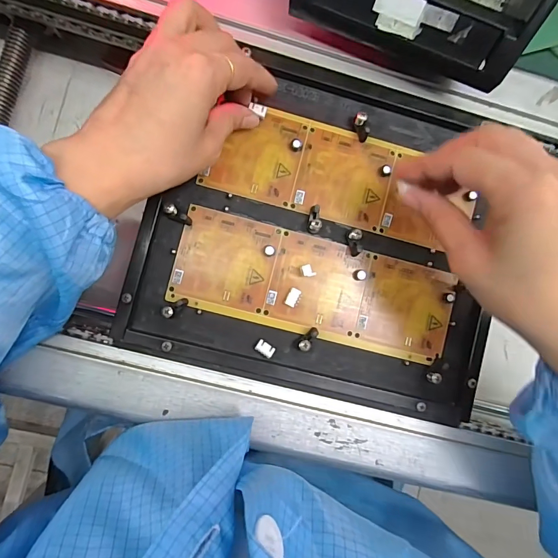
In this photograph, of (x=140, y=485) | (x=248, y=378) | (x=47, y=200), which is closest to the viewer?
(x=47, y=200)

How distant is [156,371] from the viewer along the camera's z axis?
0.911 feet

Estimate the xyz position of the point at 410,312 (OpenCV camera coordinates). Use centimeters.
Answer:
(10.1, 2.6, 30.2)

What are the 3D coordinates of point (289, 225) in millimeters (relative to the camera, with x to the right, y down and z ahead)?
(8, -41, 298)

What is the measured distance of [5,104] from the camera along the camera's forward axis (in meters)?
0.349

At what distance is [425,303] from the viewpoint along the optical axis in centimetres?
30.3

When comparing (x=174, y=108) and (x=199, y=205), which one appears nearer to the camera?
(x=174, y=108)

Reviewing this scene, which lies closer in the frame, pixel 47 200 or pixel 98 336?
pixel 47 200

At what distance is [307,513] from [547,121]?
329 mm

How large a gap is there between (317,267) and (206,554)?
0.628 ft

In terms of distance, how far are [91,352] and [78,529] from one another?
12.2 cm

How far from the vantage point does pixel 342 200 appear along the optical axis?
0.984 ft

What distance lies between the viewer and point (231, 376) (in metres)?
0.286

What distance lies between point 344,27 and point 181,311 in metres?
0.229

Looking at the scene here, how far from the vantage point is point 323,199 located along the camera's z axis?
299 mm

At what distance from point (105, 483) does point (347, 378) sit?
173 mm

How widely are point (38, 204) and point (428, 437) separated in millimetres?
294

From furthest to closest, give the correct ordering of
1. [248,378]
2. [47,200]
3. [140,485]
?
[248,378], [140,485], [47,200]

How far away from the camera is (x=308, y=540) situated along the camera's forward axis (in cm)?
19.1

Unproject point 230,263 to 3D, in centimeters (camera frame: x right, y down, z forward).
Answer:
(-3.6, -1.1, 29.1)

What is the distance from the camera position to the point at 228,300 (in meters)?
0.290

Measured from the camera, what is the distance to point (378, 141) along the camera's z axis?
303 millimetres
